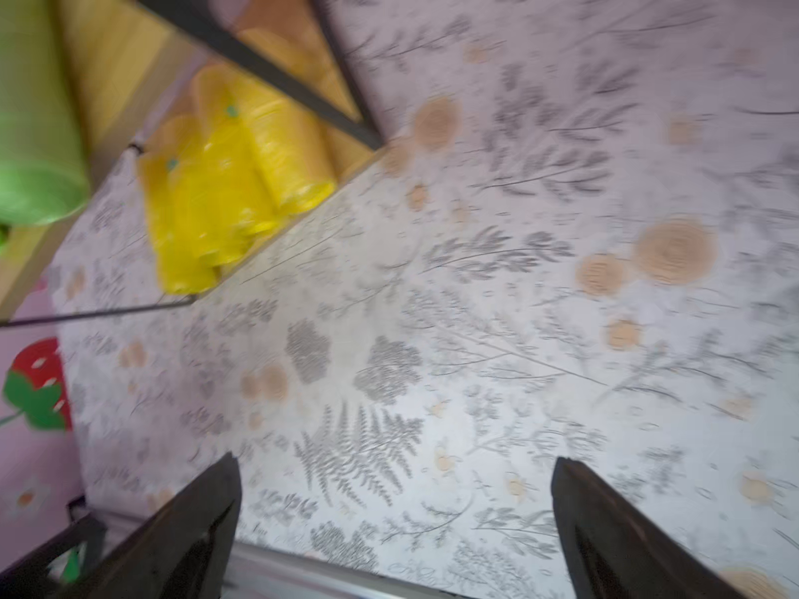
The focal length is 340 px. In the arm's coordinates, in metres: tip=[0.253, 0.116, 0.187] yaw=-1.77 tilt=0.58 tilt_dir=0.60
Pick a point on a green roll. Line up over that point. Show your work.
Green roll: pixel (1, 150)
Spot straight below the gripper: (496, 347)
Gap right in the picture ~ -0.157 m
Gap up in the picture ~ 0.098 m
Picture right, in the arm's axes = (cos(yaw), sin(yaw)) = (cos(-1.77), sin(-1.77)) = (-0.198, -0.980)
Picture up, in the arm's axes = (-sin(yaw), cos(yaw)) = (0.980, -0.198)
Move = gap right * picture right + gap up * picture up = -0.157 * (-0.198, -0.980) + 0.098 * (0.980, -0.198) = (0.127, 0.134) m
New position = tip + move = (0.253, 0.116) + (0.127, 0.134) = (0.380, 0.250) m
Length of the move = sqrt(0.127**2 + 0.134**2) = 0.185 m
Already lined up (within 0.02 m)? 0.185 >= 0.02, so no
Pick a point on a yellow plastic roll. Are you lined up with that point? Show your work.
Yellow plastic roll: pixel (184, 277)
Spot straight below the gripper: (496, 347)
Gap right in the picture ~ -0.306 m
Gap up in the picture ~ 0.045 m
Picture right, in the arm's axes = (cos(yaw), sin(yaw)) = (cos(-1.77), sin(-1.77)) = (-0.198, -0.980)
Picture up, in the arm's axes = (-sin(yaw), cos(yaw)) = (0.980, -0.198)
Move = gap right * picture right + gap up * picture up = -0.306 * (-0.198, -0.980) + 0.045 * (0.980, -0.198) = (0.105, 0.291) m
New position = tip + move = (0.253, 0.116) + (0.105, 0.291) = (0.358, 0.407) m
Length of the move = sqrt(0.105**2 + 0.291**2) = 0.309 m
Lined up (within 0.02 m)? 0.309 >= 0.02, so no
